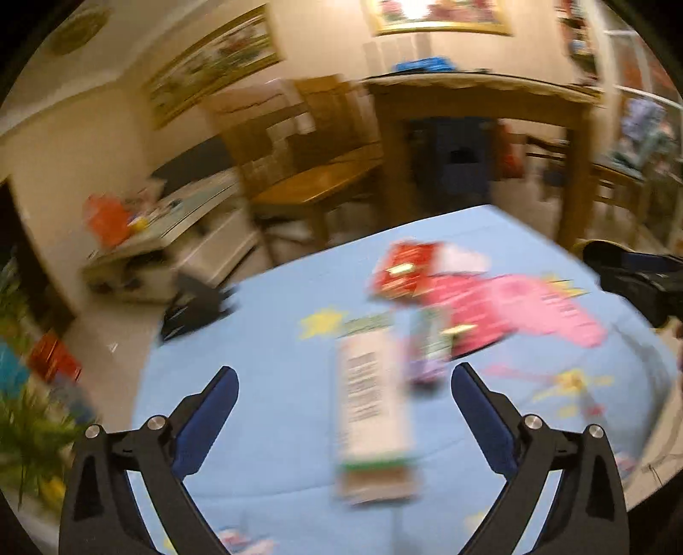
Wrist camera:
Work out how far the point at 386,470 is from the camera's viewpoint. Answer in mm. Roughly is fine. Roughly 147 mm.
What distance separates the point at 381,83 from the camera? Answer in mm. Roughly is fine. Roughly 606 mm.
If I'm looking through this camera, how far away is the point at 330,488? Answer in mm. Roughly is fine. Roughly 161 mm.
Along the viewing direction, how far away is the point at 234,478? Answer in mm. Roughly is fine. Roughly 174 mm.
The point at 511,159 closer than 2500 mm to the lens? Return a boolean. True
What's the distance to the point at 429,469 from the camera position? Answer in mm. Roughly is fine. Roughly 155 mm.
How much is the distance from the point at 234,478 to the point at 511,159? Answer in mm. Roughly is fine. Roughly 2451 mm.
